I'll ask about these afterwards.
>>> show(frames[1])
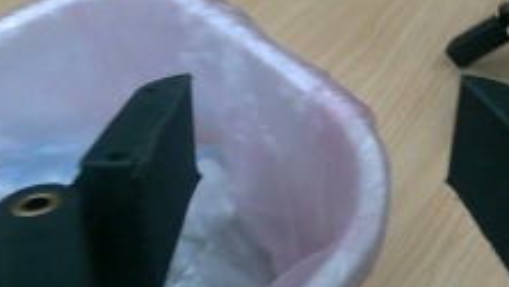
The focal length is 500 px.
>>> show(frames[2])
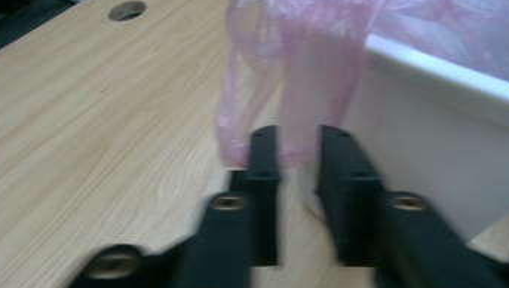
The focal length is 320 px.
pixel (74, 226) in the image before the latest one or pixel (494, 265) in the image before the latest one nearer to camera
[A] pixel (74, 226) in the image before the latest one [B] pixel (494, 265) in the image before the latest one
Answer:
A
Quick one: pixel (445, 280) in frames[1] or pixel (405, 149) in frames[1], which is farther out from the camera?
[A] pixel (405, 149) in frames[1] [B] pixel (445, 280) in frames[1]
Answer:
A
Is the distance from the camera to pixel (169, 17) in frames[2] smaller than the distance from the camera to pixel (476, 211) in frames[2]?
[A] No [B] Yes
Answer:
A
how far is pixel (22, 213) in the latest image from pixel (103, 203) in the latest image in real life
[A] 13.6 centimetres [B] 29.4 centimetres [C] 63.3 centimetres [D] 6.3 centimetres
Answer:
D
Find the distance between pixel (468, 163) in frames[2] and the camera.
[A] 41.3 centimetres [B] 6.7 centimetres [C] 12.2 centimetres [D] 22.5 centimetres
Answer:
C
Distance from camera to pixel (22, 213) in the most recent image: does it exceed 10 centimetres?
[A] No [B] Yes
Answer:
B
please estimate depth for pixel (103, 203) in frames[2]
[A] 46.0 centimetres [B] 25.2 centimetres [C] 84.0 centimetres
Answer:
B
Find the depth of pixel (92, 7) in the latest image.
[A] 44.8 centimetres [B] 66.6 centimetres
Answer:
A
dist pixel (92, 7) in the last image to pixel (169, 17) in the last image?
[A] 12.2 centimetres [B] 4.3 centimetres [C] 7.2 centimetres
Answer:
A
